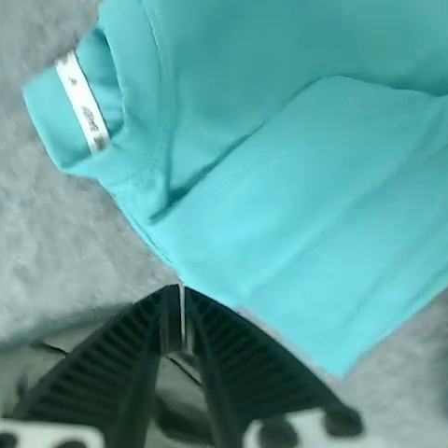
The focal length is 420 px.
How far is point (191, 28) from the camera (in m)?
0.194
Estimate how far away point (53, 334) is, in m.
0.238
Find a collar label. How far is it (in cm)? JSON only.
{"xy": [83, 104], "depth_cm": 19.6}
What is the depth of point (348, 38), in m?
0.182
